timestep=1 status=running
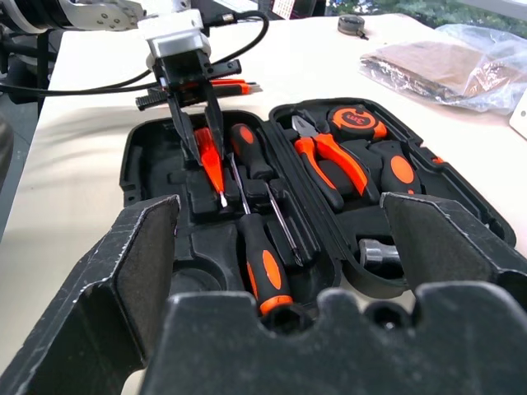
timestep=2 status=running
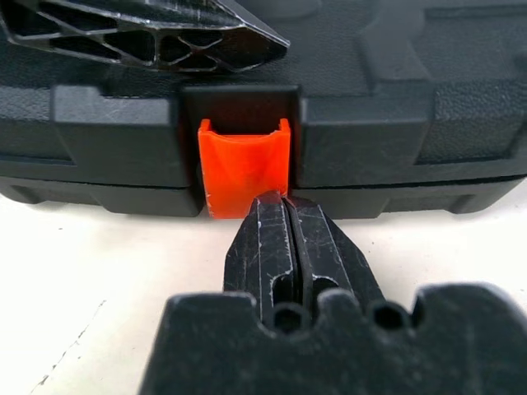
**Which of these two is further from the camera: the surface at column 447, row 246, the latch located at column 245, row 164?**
the surface at column 447, row 246

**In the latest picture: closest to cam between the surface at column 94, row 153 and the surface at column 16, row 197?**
the surface at column 94, row 153

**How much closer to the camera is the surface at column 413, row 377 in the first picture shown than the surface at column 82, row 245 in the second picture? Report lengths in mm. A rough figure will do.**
91 millimeters

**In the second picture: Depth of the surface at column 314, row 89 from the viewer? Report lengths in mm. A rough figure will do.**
94 millimeters

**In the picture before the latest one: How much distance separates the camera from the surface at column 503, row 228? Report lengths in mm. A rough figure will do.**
246 millimeters

